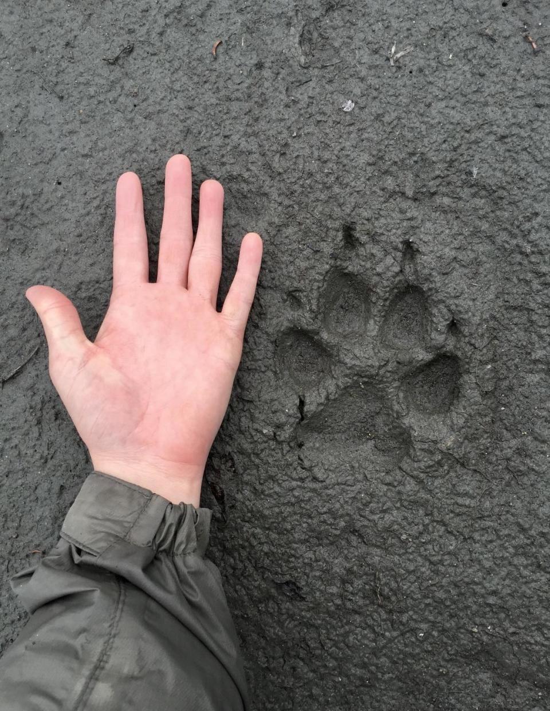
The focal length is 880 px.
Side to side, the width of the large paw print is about 11.4 cm.
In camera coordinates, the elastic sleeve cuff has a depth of 47.9 cm.
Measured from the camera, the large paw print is 53.0 cm away.
